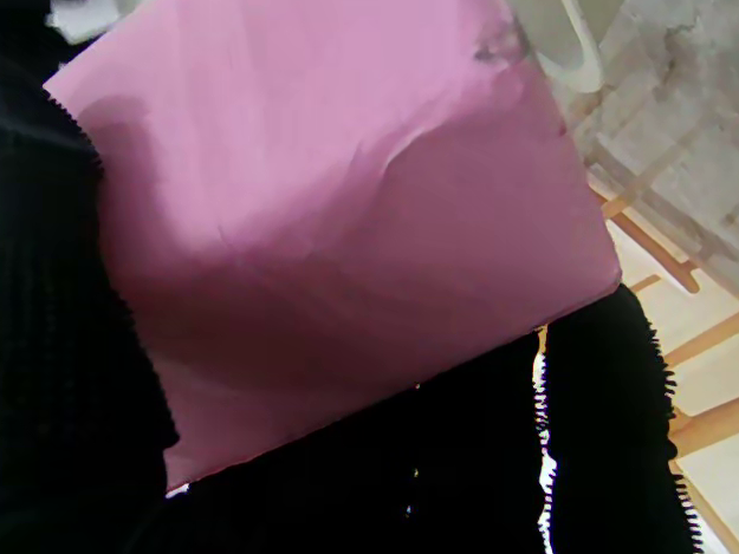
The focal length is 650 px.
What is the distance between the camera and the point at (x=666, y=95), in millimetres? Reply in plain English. The distance from the camera to the point at (x=666, y=95) is 313 mm.
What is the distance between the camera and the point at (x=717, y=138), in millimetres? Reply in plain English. The distance from the camera to the point at (x=717, y=138) is 303 mm.
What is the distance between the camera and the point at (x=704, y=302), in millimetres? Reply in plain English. The distance from the camera to the point at (x=704, y=302) is 450 mm.
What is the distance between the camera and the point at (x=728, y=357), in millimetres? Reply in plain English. The distance from the camera to the point at (x=728, y=357) is 422 mm.
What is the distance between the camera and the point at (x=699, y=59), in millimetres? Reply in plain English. The distance from the camera to the point at (x=699, y=59) is 265 mm.
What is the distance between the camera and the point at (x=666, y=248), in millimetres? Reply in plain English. The distance from the camera to the point at (x=666, y=248) is 478 mm.
